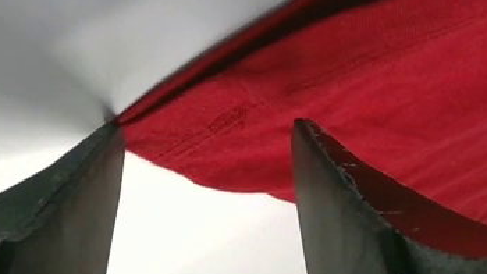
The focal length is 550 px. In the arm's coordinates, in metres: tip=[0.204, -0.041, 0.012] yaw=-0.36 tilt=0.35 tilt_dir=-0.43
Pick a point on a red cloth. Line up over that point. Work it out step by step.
Red cloth: at (475, 57)
Spot straight below the gripper: (199, 119)
Offset right in the picture ≈ 0.101 m
Offset up in the picture ≈ -0.019 m, ignoring height (the point only appears above the landing spot because of the viewpoint)
Picture right, in the arm's axes = (cos(yaw), sin(yaw)) = (cos(-0.36), sin(-0.36)) = (0.936, -0.352)
Picture up, in the arm's axes = (-sin(yaw), cos(yaw)) = (0.352, 0.936)
Move = offset right · picture right + offset up · picture up = 0.101 · (0.936, -0.352) + (-0.019) · (0.352, 0.936) = (0.088, -0.053) m
New position = tip + move = (0.204, -0.041) + (0.088, -0.053) = (0.292, -0.094) m
Distance to move = √(0.088² + (-0.053)²) = 0.103 m
Lined up to begin with (within 0.02 m)? 0.103 ≥ 0.02, so no
